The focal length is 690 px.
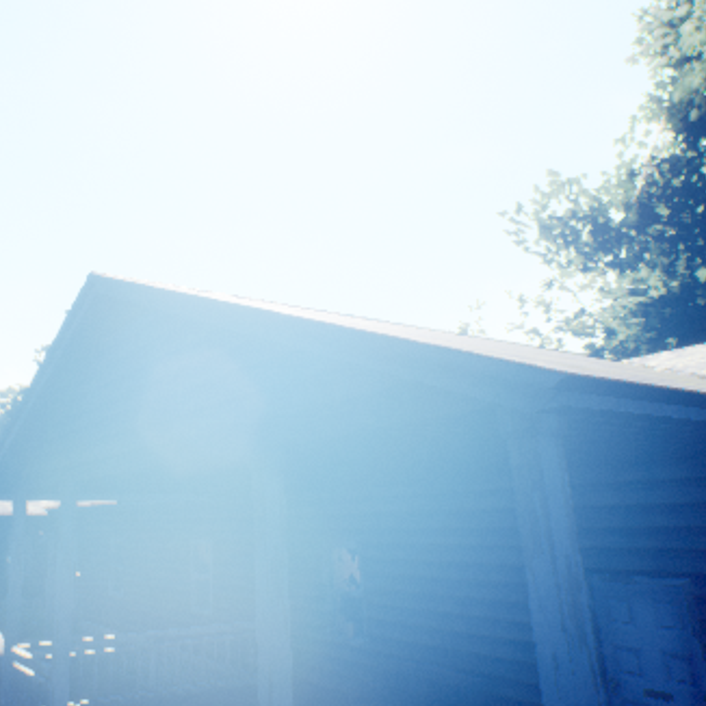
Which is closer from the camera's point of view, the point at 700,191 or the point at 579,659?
the point at 579,659

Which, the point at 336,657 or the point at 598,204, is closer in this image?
the point at 336,657

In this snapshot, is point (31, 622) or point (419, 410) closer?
point (419, 410)

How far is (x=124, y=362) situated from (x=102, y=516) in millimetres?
14373

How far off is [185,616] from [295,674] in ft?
14.2

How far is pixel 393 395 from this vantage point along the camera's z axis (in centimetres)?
462

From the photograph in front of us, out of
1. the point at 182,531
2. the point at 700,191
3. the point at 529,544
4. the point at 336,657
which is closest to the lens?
the point at 529,544

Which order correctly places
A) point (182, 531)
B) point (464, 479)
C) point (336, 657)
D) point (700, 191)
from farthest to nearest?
point (700, 191) → point (182, 531) → point (336, 657) → point (464, 479)

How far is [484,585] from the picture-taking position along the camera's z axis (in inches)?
401

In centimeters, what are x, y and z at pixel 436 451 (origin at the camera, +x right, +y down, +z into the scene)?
(67, 87, 649)

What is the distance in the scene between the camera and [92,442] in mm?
8619

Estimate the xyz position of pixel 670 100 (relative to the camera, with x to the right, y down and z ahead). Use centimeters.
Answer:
(974, -808, 2393)

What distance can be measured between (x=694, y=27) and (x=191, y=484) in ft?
60.7

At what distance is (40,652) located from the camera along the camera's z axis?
21.5 meters

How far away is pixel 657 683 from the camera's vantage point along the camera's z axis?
8.55 meters

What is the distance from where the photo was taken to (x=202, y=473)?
8.22 m

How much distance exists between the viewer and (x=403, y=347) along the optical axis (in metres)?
3.73

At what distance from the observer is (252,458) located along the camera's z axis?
574cm

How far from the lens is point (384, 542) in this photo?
11.6 metres

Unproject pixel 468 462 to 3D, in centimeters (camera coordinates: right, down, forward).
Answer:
(115, 116, 790)

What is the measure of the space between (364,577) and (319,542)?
1.26m

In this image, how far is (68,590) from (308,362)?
19.7 ft

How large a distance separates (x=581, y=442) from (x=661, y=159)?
21.9 meters
